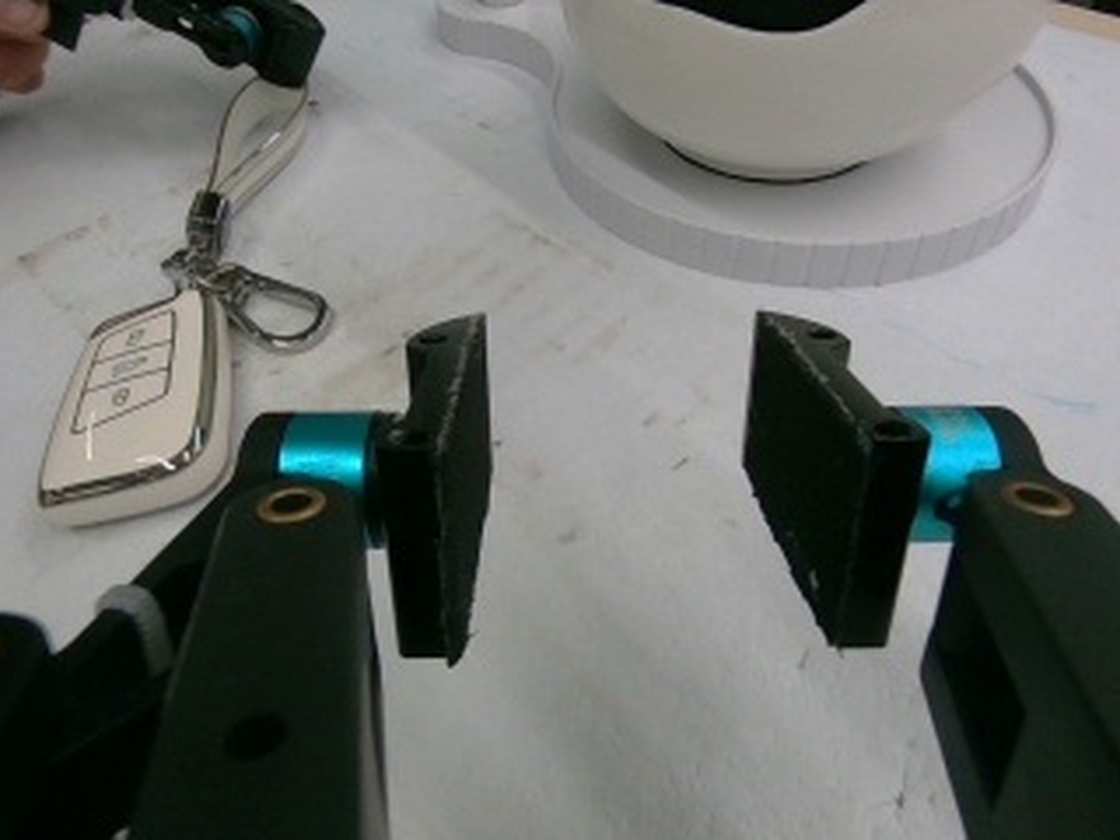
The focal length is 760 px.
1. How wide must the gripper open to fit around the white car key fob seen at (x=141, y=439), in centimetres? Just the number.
4.2
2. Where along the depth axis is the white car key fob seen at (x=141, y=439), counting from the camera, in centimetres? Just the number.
18.0
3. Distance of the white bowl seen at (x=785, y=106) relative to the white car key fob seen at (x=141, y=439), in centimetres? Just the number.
17.6
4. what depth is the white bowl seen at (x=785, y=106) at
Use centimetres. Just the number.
18.7
